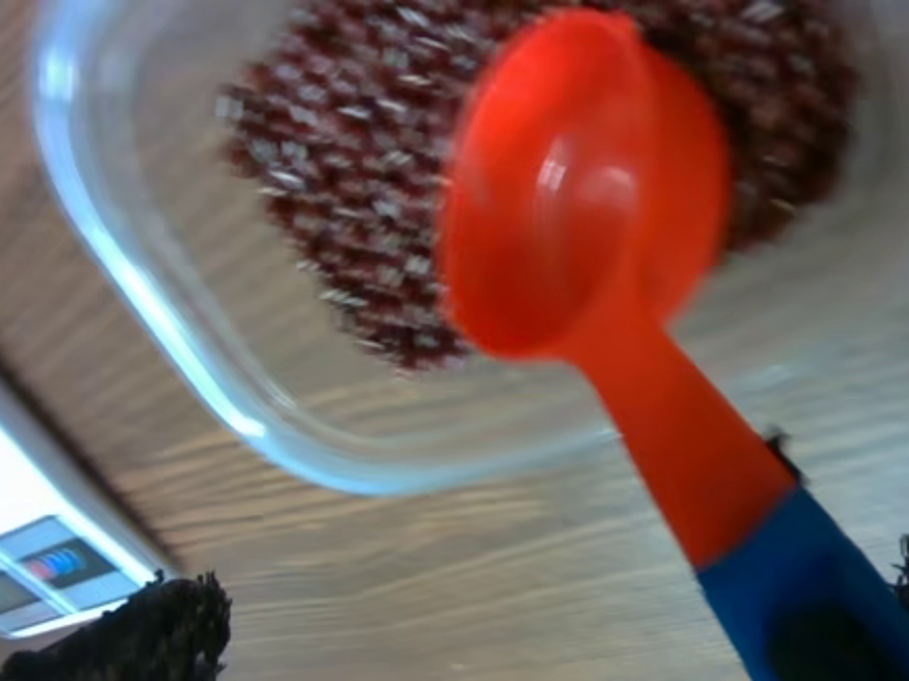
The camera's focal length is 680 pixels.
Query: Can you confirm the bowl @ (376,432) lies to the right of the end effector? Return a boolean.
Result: false
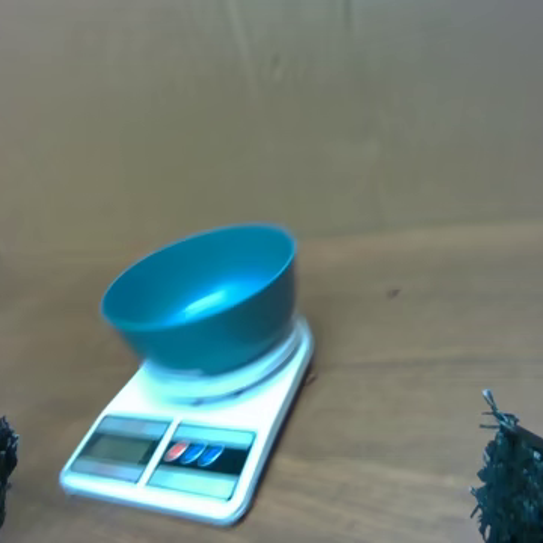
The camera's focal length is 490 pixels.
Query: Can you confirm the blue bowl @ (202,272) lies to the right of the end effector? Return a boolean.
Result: false
